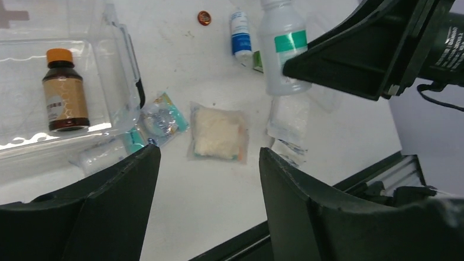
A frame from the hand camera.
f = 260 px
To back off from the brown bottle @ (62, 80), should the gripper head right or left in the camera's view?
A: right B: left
A
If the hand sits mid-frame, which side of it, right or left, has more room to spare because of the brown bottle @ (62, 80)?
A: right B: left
A
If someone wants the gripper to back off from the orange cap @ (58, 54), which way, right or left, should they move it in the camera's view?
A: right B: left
A
